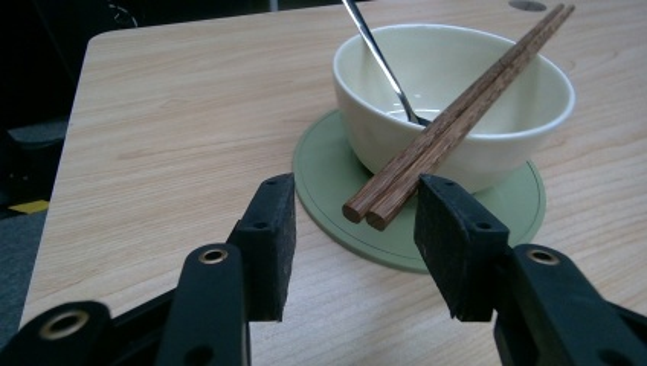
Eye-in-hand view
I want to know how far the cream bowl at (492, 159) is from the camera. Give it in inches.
Roughly 5.6 inches.

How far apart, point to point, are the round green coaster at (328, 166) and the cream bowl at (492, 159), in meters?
Roughly 0.099 meters.

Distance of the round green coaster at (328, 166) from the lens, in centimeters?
Roughly 21.3 centimeters.

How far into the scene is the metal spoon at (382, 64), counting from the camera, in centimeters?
Roughly 20.0 centimeters.

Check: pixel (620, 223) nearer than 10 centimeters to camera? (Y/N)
N.

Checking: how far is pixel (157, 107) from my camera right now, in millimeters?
Roughly 262 millimeters.

